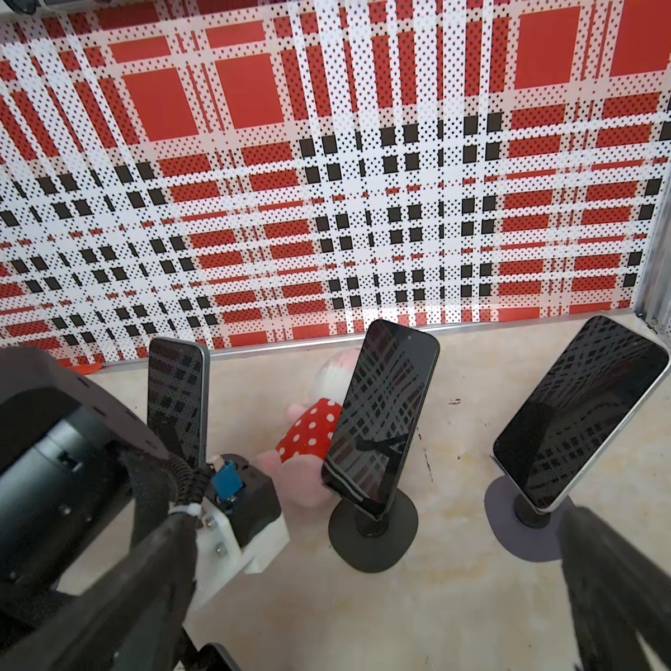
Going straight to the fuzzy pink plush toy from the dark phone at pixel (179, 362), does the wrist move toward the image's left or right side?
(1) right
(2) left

1

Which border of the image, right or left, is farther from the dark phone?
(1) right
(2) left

1

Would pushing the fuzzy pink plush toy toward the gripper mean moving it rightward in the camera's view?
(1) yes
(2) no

1

